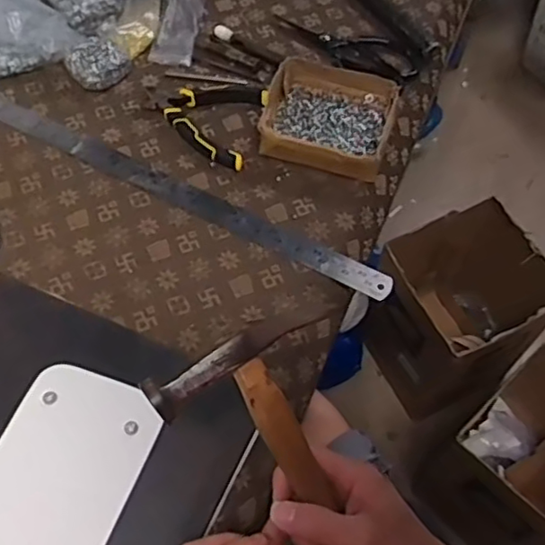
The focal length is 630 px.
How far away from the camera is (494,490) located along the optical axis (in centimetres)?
92.5

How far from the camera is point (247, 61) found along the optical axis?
0.77m

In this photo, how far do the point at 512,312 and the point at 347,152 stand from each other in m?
0.71

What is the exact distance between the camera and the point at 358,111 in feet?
2.39

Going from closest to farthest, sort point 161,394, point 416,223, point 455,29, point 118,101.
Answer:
point 161,394, point 118,101, point 455,29, point 416,223

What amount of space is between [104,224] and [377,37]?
0.41 m

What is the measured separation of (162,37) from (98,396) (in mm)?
469

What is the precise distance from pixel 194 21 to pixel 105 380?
1.595 feet

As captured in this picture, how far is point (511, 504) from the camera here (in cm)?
91.2

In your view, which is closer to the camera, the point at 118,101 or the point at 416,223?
the point at 118,101

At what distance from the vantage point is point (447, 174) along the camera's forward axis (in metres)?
1.58

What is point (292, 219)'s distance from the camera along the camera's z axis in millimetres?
657

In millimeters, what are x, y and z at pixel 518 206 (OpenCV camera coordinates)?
(606, -161, 1544)

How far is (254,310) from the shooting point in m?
0.60

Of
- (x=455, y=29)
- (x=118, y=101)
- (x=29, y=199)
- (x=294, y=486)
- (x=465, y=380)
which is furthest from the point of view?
(x=465, y=380)

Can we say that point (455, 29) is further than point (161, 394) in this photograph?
Yes

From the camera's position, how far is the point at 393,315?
3.883 feet

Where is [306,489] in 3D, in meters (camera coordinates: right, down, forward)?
(0.023, 0.148, 0.422)

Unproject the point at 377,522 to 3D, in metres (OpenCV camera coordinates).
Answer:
(0.070, 0.167, 0.412)

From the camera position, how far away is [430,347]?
3.576ft

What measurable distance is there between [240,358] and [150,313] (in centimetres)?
22.7

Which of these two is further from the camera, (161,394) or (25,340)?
(25,340)

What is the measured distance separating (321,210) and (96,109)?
0.935 ft
